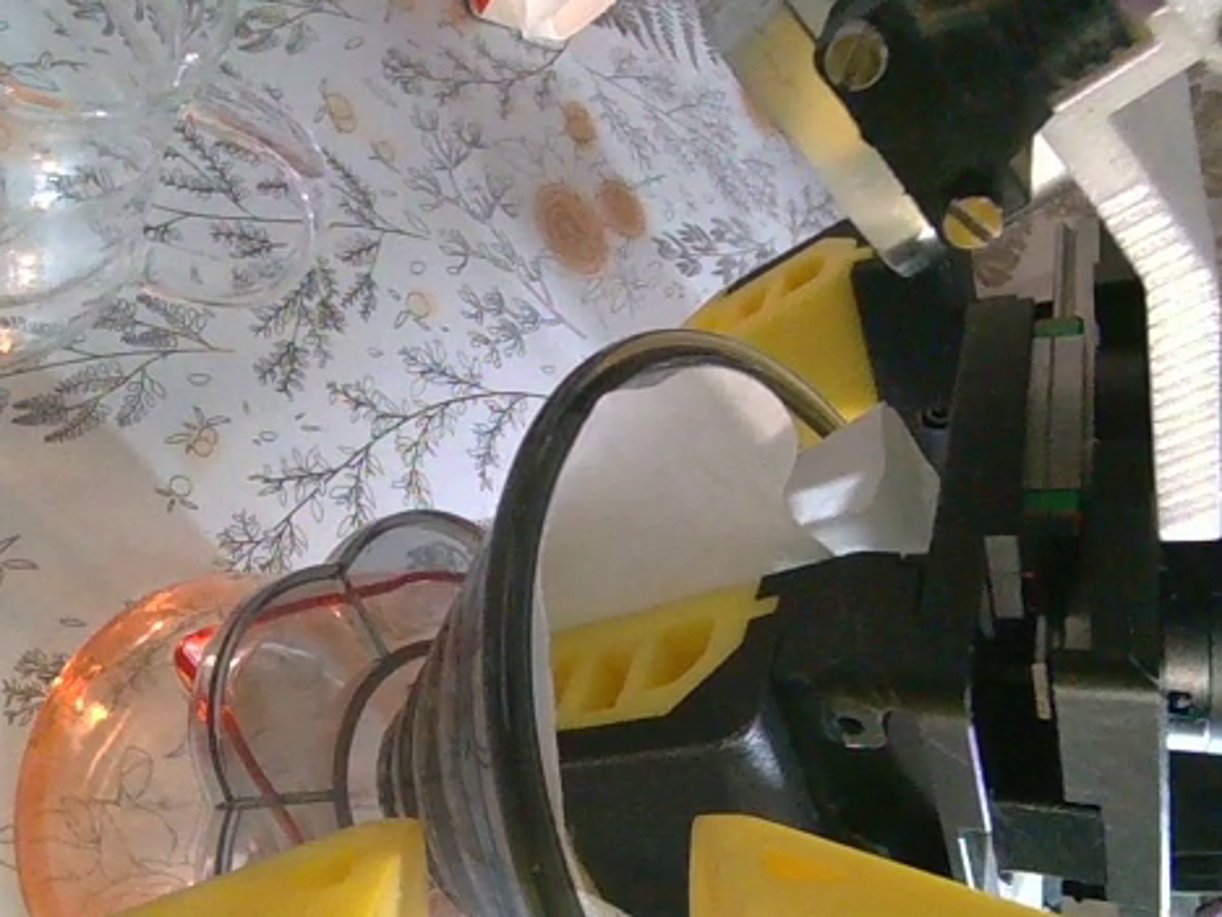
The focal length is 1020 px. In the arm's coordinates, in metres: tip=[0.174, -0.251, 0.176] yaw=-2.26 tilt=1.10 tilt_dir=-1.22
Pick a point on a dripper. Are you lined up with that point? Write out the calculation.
Dripper: at (502, 724)
Where the gripper would land if lowered vertically: (537, 864)
Error right in the image ≈ -0.002 m
Error up in the image ≈ 0.012 m
Image right, in the arm's axes = (cos(yaw), sin(yaw)) = (cos(-2.26), sin(-2.26)) = (-0.636, -0.772)
Image up, in the arm's axes = (-sin(yaw), cos(yaw)) = (0.772, -0.636)
Move = error right × image right + error up × image up = -0.002 × (-0.636, -0.772) + 0.012 × (0.772, -0.636) = (0.011, -0.006) m
New position = tip + move = (0.174, -0.251) + (0.011, -0.006) = (0.185, -0.257) m
Distance to move = √(0.011² + (-0.006)²) = 0.013 m
Lined up (within 0.02 m)? 0.013 < 0.02, so yes
